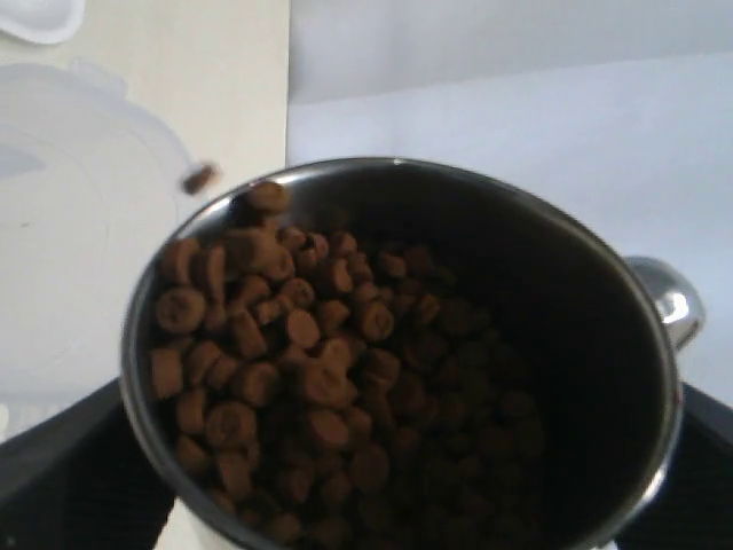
closer to viewer the point at (385,188) vs the point at (582,24) - the point at (385,188)
the mug near (596,345) distance from the point at (702,375) - 29.5 centimeters
closer to viewer the mug near (596,345) vs the point at (131,405) - the point at (131,405)
